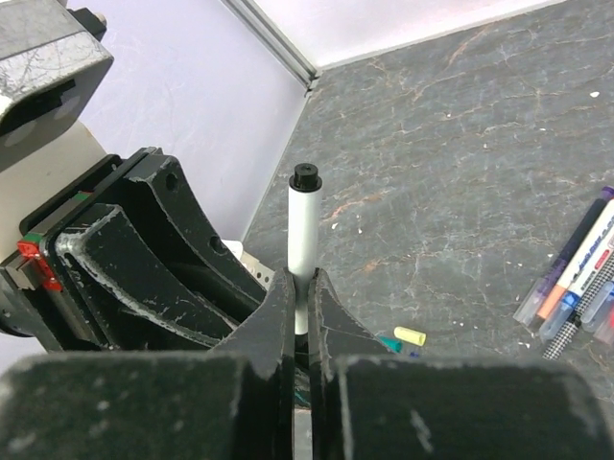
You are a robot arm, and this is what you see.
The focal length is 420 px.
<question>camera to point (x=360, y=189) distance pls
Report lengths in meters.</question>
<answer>roughly 0.570 m</answer>
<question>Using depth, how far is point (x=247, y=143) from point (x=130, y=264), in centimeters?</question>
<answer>roughly 67.1 cm</answer>
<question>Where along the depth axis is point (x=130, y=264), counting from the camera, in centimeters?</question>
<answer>roughly 13.8 cm</answer>
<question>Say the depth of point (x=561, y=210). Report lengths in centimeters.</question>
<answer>roughly 38.1 cm</answer>
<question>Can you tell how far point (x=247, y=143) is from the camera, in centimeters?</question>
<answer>roughly 78.4 cm</answer>
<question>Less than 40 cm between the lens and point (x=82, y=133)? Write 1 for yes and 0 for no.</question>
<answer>1</answer>
